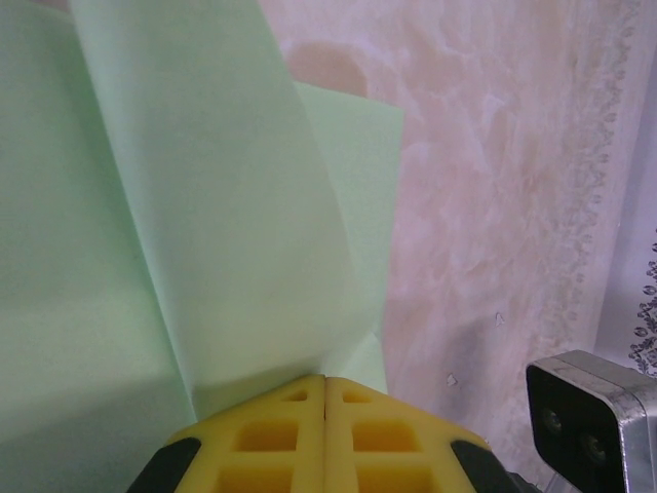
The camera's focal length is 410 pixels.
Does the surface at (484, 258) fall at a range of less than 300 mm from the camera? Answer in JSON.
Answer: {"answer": true}
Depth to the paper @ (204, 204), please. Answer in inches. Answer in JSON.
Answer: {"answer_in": 2.5}
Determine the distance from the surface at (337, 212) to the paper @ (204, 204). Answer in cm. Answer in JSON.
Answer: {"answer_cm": 3.2}
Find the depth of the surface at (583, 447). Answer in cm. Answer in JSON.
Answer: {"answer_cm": 13.9}
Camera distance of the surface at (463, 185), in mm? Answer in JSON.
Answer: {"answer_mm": 142}
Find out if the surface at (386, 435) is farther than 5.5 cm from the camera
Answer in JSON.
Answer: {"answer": true}
